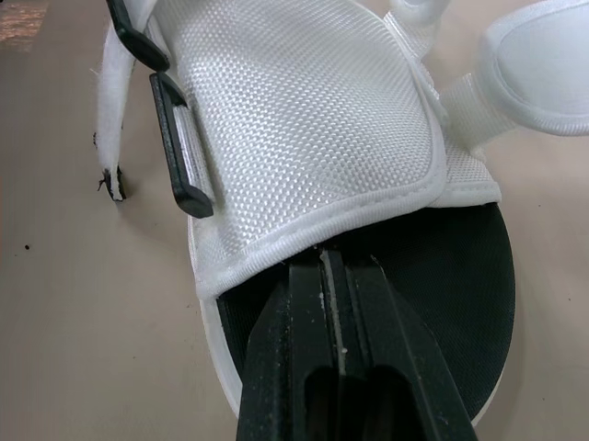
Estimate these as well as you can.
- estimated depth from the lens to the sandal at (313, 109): 94 mm
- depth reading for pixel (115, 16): 84 mm
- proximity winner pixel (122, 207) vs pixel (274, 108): pixel (274, 108)
